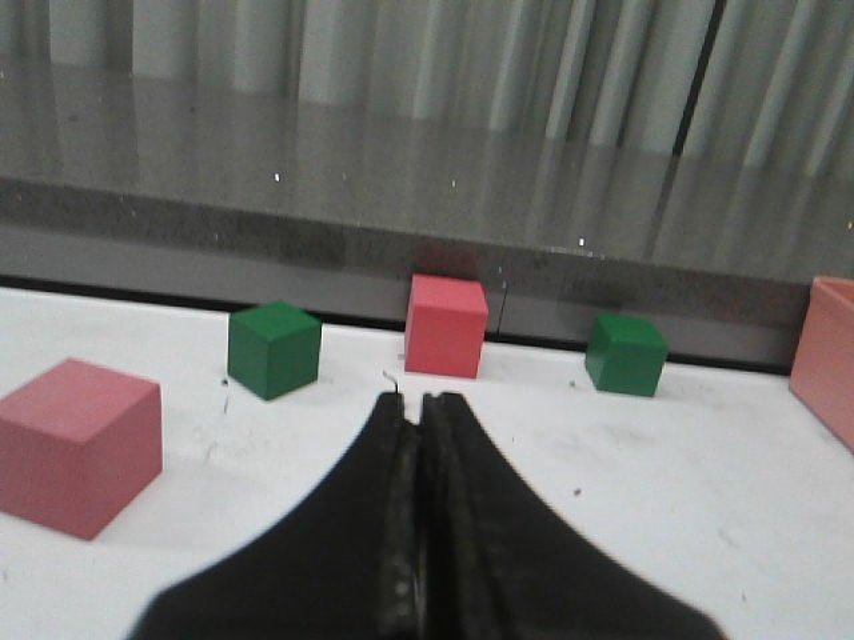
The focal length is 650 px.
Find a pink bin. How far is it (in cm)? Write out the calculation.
Position in the image: (822, 372)
Endpoints: (821, 278), (821, 420)
Span in the image = 420 - 278 = 142 px
Real span: about 12.1 cm
Distance from the camera = focal length * real span / span in the image = 650 * 12.1 / 142 = 55.4 cm
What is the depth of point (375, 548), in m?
0.065
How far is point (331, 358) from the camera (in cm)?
53.7
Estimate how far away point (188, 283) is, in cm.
57.9
